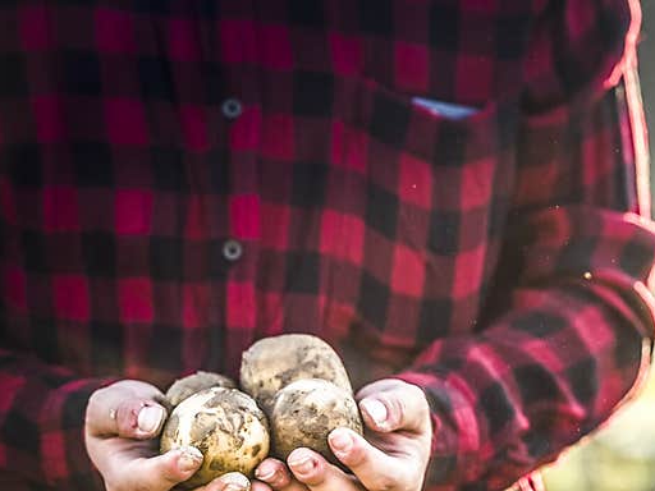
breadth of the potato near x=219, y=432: 6.2 cm
